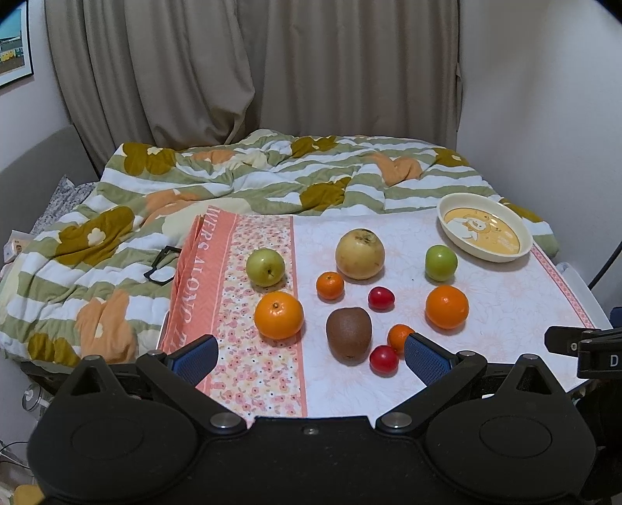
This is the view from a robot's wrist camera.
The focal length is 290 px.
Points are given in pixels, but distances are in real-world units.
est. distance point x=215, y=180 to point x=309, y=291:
78.6 centimeters
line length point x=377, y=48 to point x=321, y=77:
33.5 centimeters
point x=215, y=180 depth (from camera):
100.2 centimeters
